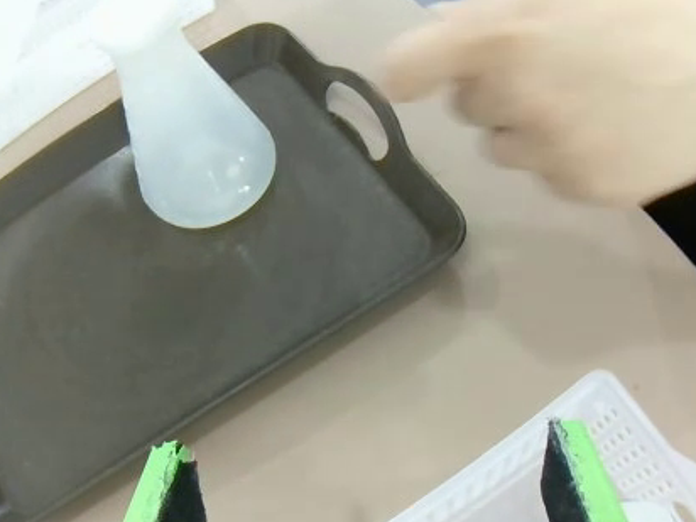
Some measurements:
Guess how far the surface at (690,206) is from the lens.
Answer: 44.6 cm
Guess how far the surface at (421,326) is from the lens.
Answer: 38.8 cm
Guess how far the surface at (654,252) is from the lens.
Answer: 38.9 cm
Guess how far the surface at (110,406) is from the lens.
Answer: 38.5 cm
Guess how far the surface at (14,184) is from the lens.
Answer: 47.0 cm
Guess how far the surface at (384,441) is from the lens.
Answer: 35.6 cm
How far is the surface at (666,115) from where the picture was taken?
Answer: 18.1 cm
